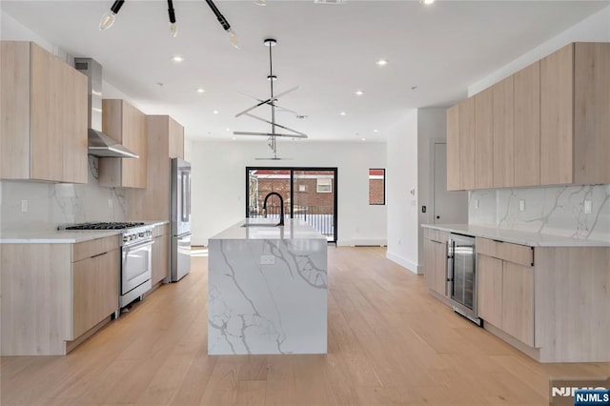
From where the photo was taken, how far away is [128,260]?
3977mm

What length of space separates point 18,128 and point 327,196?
741 centimetres

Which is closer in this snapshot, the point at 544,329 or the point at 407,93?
the point at 544,329

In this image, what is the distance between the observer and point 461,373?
2.61 metres

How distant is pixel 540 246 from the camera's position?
276 cm

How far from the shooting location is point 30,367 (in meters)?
2.68

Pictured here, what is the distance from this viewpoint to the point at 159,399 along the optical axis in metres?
2.24

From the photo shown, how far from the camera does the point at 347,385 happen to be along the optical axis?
2424mm

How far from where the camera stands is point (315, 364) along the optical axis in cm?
274

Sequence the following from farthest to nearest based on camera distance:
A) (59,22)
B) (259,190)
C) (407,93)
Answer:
(259,190) > (407,93) > (59,22)

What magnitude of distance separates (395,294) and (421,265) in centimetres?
149

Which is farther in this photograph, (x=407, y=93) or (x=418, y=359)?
(x=407, y=93)

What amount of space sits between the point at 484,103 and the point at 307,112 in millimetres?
3143

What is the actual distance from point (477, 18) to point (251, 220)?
331cm

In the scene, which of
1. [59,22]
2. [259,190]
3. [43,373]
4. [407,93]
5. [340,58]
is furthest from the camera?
[259,190]

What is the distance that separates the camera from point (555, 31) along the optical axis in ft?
11.1

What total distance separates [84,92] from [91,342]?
2.42 metres

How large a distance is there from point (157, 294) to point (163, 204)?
1.33 metres

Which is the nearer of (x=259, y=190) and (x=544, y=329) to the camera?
(x=544, y=329)

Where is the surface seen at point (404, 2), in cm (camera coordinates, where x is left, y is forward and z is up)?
(-79, 290, 160)

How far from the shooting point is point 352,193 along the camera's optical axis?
969cm

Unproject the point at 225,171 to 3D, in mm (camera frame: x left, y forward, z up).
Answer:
(2068, 9477, 830)

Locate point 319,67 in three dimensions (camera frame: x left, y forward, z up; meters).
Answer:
(-0.17, 4.22, 1.57)
